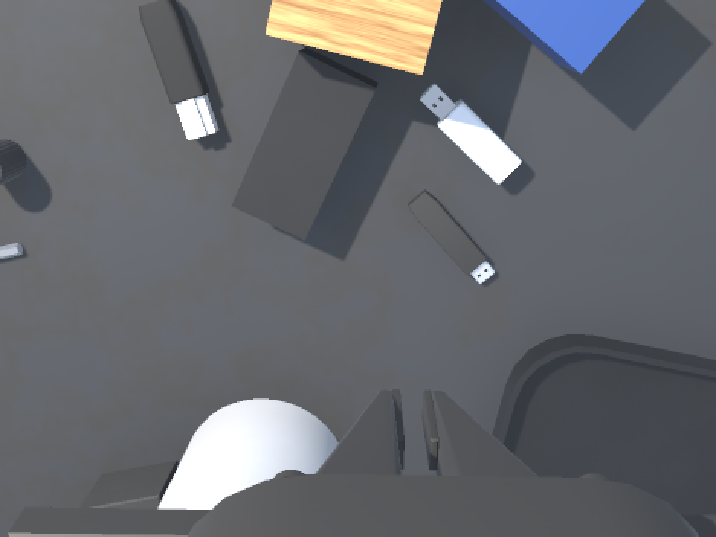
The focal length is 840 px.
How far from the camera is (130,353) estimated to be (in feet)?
1.216

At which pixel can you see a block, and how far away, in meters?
[304, 142], 0.314 meters

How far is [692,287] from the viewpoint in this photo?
34.8cm

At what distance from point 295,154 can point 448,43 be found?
0.242ft

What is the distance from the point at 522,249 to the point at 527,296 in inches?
0.83

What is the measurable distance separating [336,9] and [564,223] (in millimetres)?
133

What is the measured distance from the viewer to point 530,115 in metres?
0.331

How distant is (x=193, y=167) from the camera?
0.344 m

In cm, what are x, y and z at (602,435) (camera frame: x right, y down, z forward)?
(10.8, 7.4, 36.7)

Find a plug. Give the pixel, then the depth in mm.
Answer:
[470, 135], 322 mm

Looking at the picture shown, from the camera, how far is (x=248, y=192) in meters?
0.321

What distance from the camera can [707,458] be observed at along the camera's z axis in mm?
368

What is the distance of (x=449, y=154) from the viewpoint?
1.106ft

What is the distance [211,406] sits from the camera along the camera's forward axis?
376mm

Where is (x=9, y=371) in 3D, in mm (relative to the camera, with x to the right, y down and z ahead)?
(-155, 46, 376)

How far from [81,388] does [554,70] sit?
0.244m
